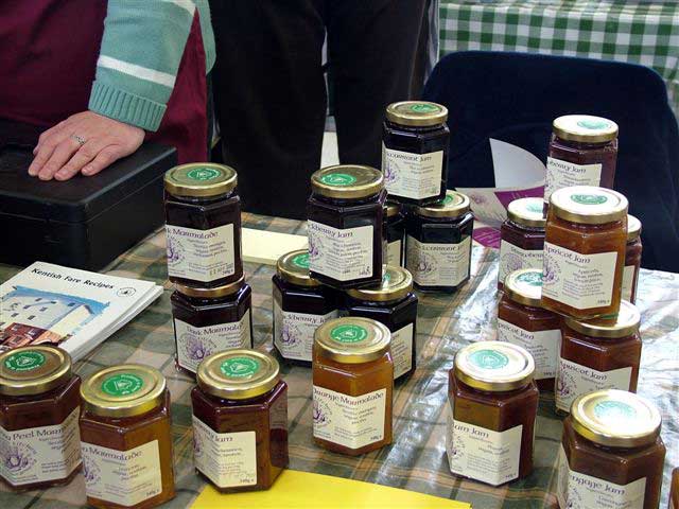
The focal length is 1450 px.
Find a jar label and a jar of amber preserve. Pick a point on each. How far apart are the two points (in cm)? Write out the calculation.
Jar label: pixel (578, 277), depth ~ 118.0 cm
Jar of amber preserve: pixel (352, 386), depth ~ 113.8 cm
Difference in the image plane ~ 20.3 cm
Depth difference = 118.0 - 113.8 = 4.2 cm
Straight-line distance = sqrt(difference in the image plane**2 + depth difference**2) = sqrt(20.3**2 + 4.2**2) = 20.7 cm
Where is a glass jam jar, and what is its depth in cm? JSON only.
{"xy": [491, 413], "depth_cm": 111.1}
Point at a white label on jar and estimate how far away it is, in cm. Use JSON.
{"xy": [483, 451], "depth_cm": 113.0}
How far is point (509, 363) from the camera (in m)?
1.141
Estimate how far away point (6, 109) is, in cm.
172.1
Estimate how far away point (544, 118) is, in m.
1.767
